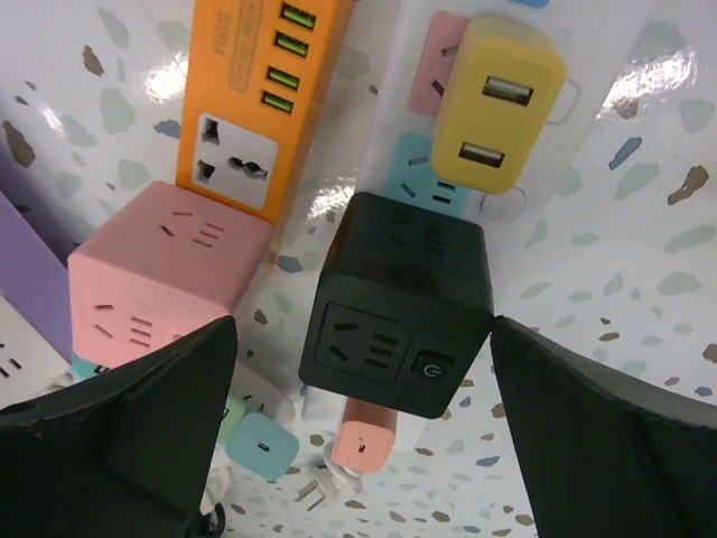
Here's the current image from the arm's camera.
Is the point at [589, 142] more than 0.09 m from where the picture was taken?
Yes
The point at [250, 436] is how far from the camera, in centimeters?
23.6 cm from the camera.
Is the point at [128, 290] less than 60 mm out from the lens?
No
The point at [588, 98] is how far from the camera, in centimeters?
About 15.3 cm.
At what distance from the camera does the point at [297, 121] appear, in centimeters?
It's 17.1 cm away.
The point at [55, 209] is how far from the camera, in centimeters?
Around 25.4 cm.
